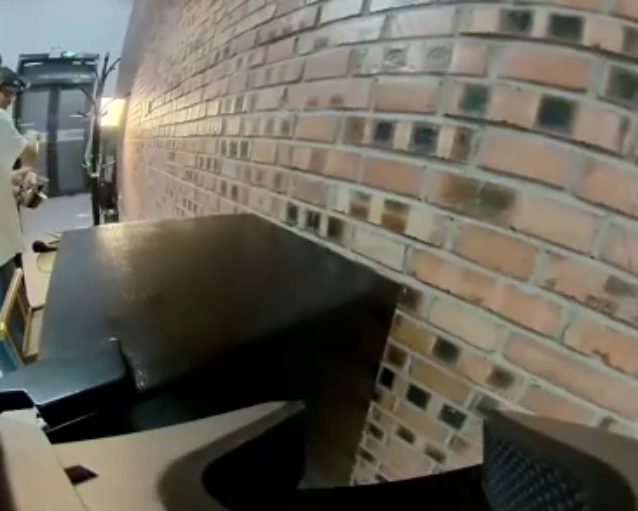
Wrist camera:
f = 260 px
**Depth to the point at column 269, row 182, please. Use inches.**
25.2 inches

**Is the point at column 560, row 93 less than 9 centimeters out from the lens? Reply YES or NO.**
NO

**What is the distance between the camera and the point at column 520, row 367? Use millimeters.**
270 millimeters

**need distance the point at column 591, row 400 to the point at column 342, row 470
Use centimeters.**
48.5 centimeters

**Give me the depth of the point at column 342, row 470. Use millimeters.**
451 millimeters

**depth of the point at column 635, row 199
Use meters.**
0.148 meters

